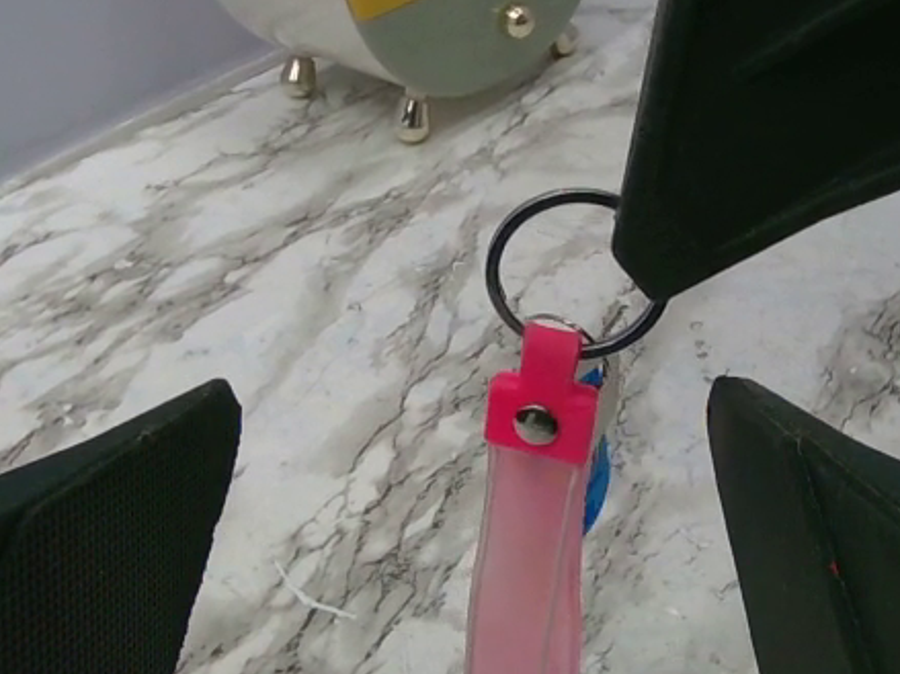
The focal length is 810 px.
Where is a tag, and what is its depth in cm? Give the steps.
Position in the image: (525, 609)
Endpoints: (483, 534), (581, 541)
Apparent size = √((581 − 483)² + (541 − 534)²) = 98 px
Physical size ≈ 1.9 cm
Depth = focal length × physical size / apparent size = 810 × 1.9 / 98 = 15.7 cm
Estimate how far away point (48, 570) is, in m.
0.09
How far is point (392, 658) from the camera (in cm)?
26.3
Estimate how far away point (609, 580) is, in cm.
27.6
